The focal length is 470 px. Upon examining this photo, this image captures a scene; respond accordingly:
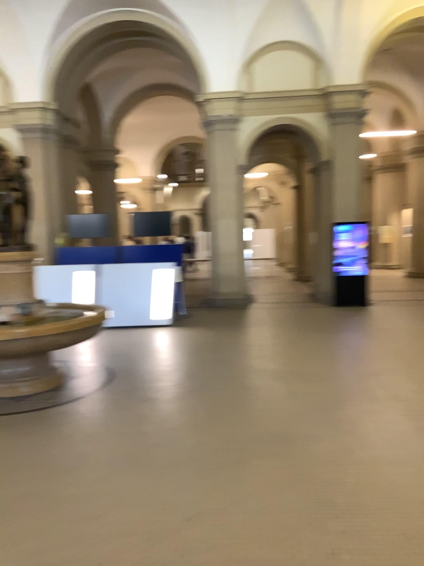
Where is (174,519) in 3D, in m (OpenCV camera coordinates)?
(-0.21, 1.37, 2.67)

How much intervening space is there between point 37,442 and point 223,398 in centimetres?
173

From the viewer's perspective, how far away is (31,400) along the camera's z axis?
4.60 m

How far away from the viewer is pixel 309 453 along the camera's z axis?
3.41 metres

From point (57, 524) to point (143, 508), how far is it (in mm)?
484

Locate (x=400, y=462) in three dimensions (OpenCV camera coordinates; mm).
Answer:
(1300, 1276, 3260)

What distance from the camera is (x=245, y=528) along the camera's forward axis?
257cm

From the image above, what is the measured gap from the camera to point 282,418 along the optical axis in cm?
408

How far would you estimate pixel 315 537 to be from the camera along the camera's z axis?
97.4 inches

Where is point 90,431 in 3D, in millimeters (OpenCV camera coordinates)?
(-997, 1275, 3912)

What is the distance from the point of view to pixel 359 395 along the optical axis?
4.55 metres

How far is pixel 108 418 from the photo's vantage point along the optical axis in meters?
4.18

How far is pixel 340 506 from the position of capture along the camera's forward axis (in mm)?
2740

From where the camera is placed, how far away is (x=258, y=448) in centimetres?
350
